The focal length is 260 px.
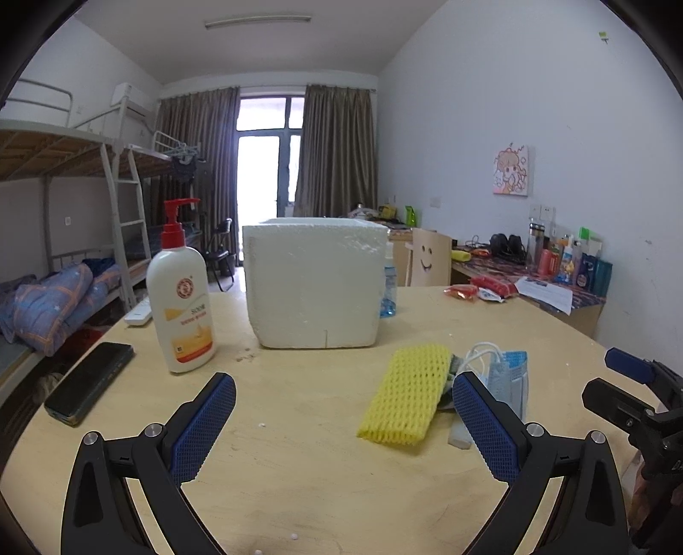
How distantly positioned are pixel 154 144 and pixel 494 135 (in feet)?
8.997

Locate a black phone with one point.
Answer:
(91, 376)

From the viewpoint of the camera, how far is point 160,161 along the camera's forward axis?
1.876m

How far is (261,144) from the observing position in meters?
3.186

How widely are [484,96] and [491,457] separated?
6.642 feet

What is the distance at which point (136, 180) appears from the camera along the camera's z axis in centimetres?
132.5

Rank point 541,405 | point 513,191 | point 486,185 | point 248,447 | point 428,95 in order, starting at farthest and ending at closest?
point 428,95, point 486,185, point 513,191, point 541,405, point 248,447

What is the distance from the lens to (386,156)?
3040 millimetres

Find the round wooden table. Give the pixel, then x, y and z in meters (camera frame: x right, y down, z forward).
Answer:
(307, 461), at (-0.029, 0.131, 0.179)

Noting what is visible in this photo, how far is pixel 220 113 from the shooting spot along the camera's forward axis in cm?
272.3

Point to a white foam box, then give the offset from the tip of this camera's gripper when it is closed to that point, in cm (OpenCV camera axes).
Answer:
[316, 279], offset (-3.2, -5.6, 18.0)

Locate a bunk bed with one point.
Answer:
(47, 220)

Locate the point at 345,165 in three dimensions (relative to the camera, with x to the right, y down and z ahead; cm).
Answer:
(2.5, -183.1, 334.7)

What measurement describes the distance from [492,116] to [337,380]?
1.827 metres

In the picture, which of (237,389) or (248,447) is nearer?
(248,447)

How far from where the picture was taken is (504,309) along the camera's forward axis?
51.3 centimetres

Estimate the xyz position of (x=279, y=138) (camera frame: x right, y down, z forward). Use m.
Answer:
(-0.925, -2.287, 3.203)

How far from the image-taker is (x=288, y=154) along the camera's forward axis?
3302 millimetres

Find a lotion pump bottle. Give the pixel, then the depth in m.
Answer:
(181, 295), 0.245 m

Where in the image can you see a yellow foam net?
(406, 394)

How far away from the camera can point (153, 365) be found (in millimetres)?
268

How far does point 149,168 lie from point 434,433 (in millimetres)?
3334
